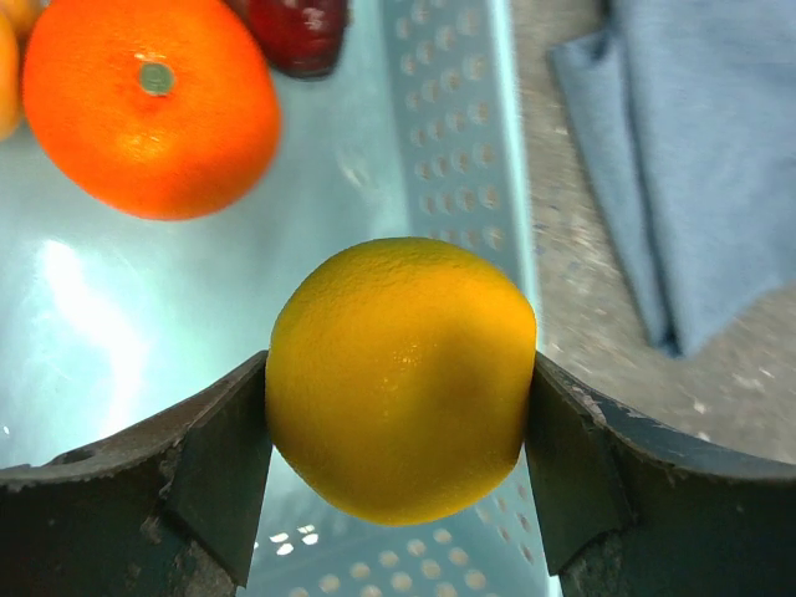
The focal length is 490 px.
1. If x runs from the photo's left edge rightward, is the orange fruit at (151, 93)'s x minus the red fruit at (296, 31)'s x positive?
no
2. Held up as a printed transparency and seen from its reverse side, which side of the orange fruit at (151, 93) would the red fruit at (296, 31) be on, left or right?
left
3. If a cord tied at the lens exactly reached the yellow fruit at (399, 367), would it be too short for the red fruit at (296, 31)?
yes
